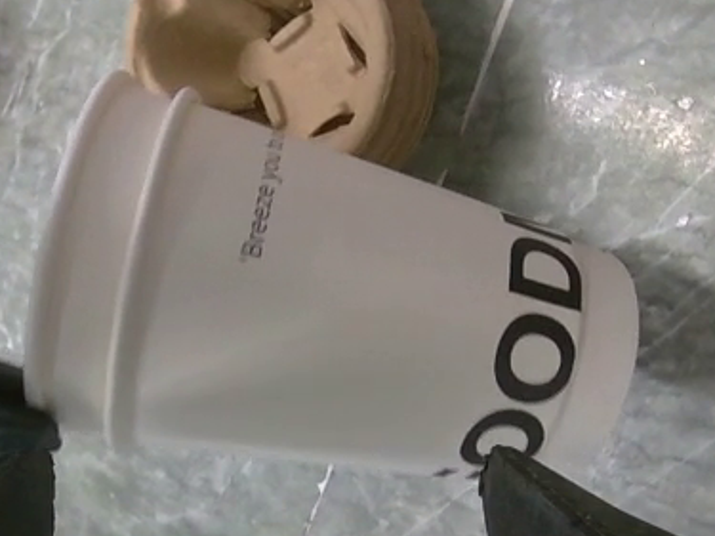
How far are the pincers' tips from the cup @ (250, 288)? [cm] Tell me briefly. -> Right now, the cup @ (250, 288) is 3 centimetres from the gripper tips.
